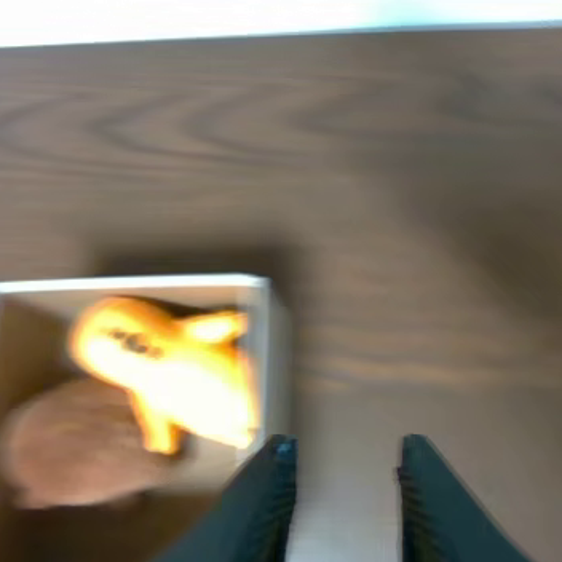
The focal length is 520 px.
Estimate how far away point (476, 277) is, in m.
0.429
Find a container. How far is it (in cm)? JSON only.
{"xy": [0, 537], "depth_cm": 34.2}
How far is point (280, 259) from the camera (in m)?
0.443
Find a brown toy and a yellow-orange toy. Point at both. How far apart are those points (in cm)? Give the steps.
Brown toy: at (74, 460), depth: about 32.5 cm
Yellow-orange toy: at (170, 358), depth: about 34.6 cm
Offset in the image plane: about 8.2 cm
Depth offset = 34.6 - 32.5 = 2.1 cm
Distance = sqrt(offset in the image plane^2 + depth offset^2) = sqrt(8.2^2 + 2.1^2) = 8.5 cm
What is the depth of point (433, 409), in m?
0.398
